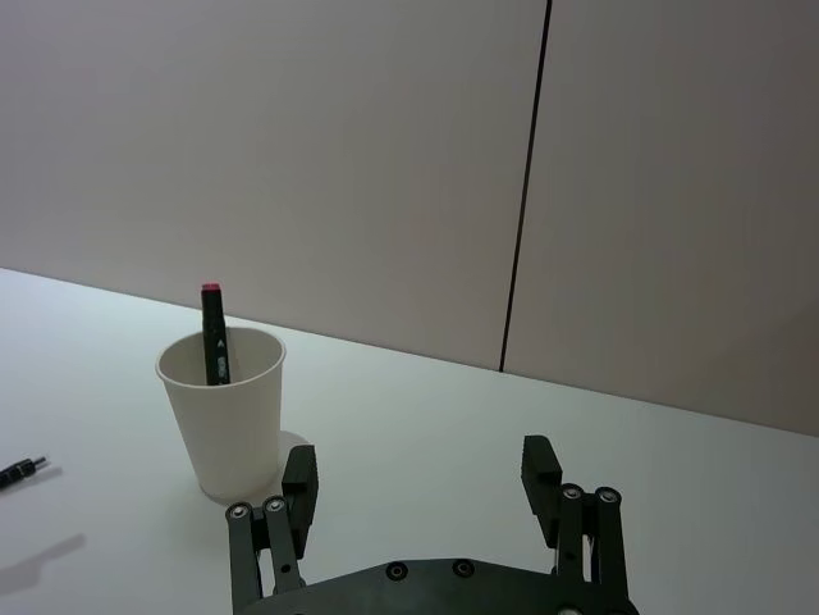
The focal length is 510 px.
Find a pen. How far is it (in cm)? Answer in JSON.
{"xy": [214, 333], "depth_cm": 38.5}
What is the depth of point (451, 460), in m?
0.437
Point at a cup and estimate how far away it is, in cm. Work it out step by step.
Pixel: (228, 422)
Edges: (174, 413), (279, 413)
Size in pixels = 279 - 174 = 105 px
Physical size: about 7.2 cm
Distance = focal length * physical size / size in pixels = 510 * 7.2 / 105 = 35.0 cm
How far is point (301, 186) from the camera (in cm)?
55.4
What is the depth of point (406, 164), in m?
0.508
